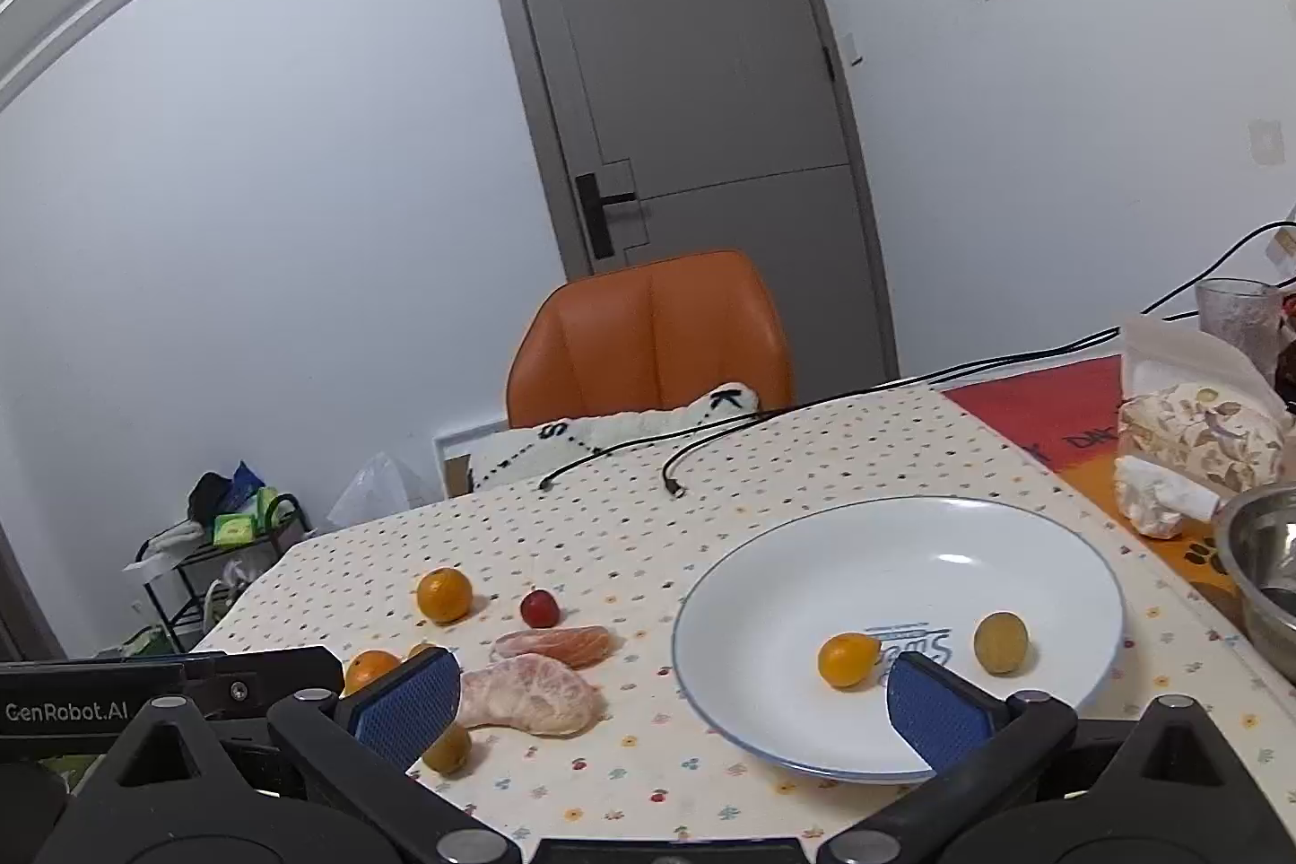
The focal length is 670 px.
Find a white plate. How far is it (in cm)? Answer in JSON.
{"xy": [912, 571], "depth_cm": 35.0}
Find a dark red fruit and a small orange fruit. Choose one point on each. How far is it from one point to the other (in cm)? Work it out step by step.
Dark red fruit: pixel (539, 607), depth: about 40.5 cm
Small orange fruit: pixel (444, 596), depth: about 43.0 cm
Gap across the image: about 7.1 cm
Depth gap = 43.0 - 40.5 = 2.5 cm
Distance = sqrt(gap across the image^2 + depth gap^2) = sqrt(7.1^2 + 2.5^2) = 7.5 cm
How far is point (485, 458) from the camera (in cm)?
104.8
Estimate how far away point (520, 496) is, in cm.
64.3
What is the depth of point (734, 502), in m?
0.51
